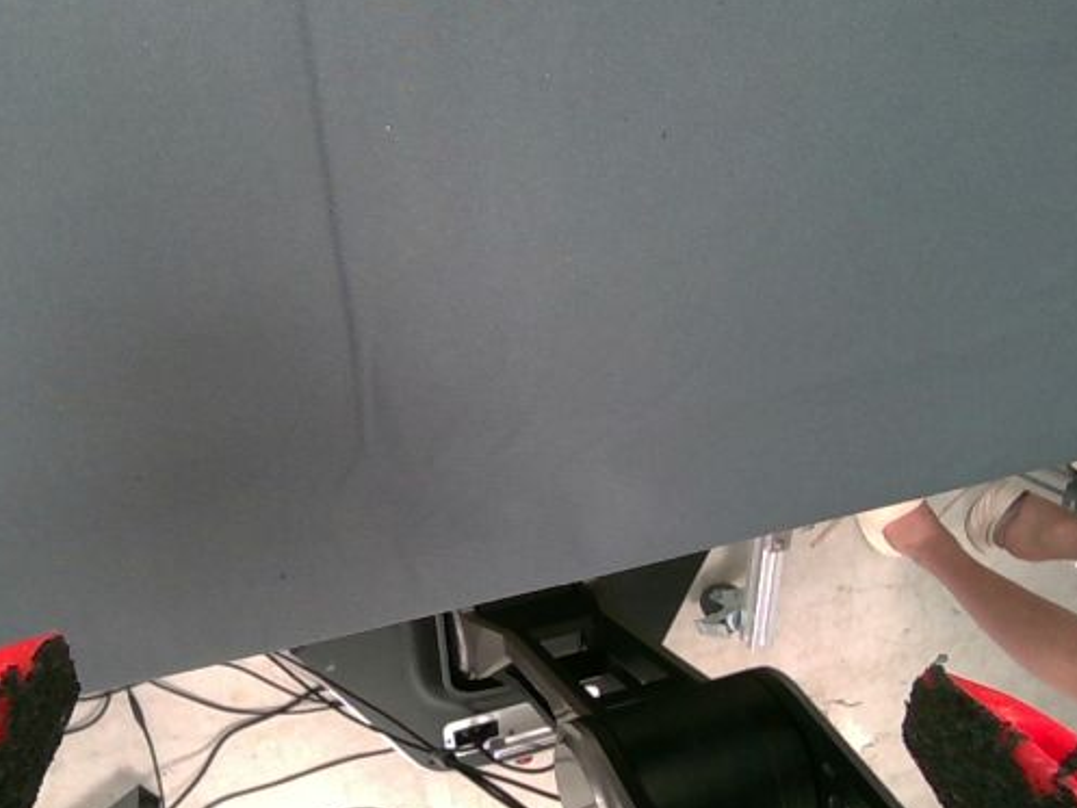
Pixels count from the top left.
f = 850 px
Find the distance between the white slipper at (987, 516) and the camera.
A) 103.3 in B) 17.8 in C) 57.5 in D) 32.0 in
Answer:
C)
